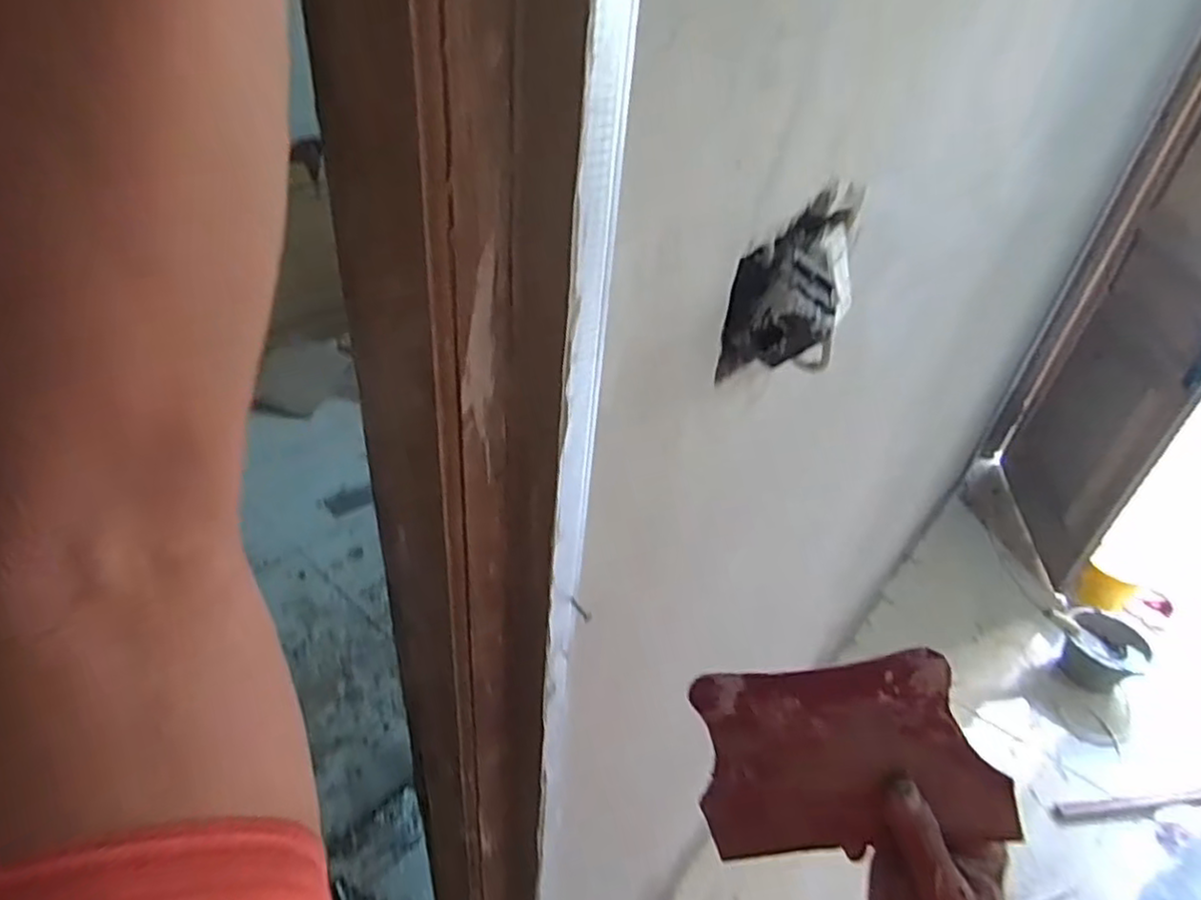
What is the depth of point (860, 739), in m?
0.386
